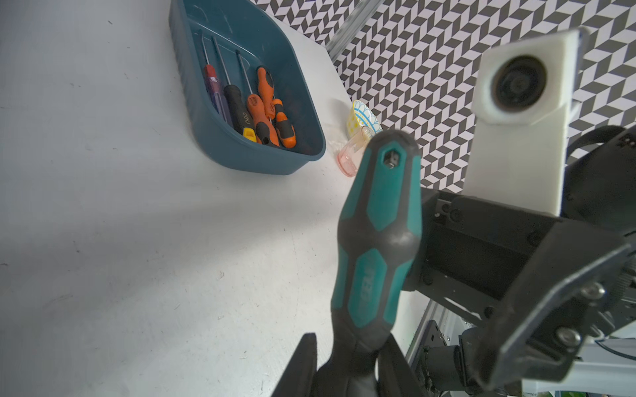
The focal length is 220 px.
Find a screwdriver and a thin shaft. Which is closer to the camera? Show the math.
Screwdriver: at (241, 120), depth: about 28.5 cm
Thin shaft: at (213, 36), depth: about 32.9 cm
Comparison: 28.5 < 32.9
Closer: screwdriver
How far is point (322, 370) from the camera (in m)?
0.069
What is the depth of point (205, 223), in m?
0.228
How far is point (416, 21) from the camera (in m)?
0.586
